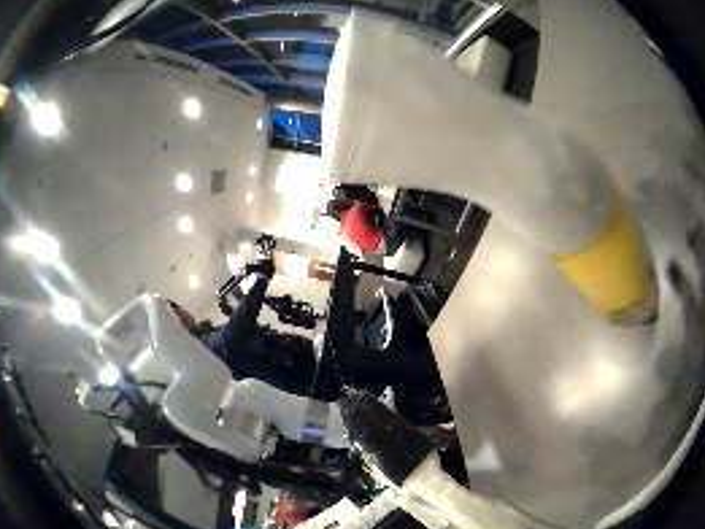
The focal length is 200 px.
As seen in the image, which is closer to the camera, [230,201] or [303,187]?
[230,201]

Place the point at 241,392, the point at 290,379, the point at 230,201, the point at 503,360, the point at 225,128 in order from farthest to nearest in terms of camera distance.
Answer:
the point at 230,201
the point at 225,128
the point at 290,379
the point at 241,392
the point at 503,360

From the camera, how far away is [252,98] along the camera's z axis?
389.6cm

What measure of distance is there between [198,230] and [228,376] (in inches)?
190.06

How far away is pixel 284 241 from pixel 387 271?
18.232ft

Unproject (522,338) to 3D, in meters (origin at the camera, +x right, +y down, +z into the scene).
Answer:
(0.209, 0.091, 0.194)

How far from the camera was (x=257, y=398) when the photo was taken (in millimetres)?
329

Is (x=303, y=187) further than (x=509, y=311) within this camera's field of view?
Yes

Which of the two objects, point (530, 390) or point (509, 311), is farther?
point (509, 311)

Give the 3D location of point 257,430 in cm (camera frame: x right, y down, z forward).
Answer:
(-17.6, 30.1, 28.5)

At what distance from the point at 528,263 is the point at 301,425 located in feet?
1.551

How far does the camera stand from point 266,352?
0.913 metres

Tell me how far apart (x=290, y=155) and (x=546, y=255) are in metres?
6.722

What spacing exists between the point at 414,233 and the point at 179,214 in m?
4.221

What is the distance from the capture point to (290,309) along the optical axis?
3.957 feet

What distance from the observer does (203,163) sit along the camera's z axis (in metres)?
3.397

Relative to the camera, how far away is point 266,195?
19.365 ft

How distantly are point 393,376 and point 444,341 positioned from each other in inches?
12.95

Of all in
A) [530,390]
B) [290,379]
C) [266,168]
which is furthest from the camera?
[266,168]

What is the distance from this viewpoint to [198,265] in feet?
13.442

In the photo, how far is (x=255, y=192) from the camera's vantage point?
18.469 ft

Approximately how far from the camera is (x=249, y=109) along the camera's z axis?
4.009 meters

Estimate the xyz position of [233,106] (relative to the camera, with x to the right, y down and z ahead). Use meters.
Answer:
(-2.693, -3.559, 3.476)
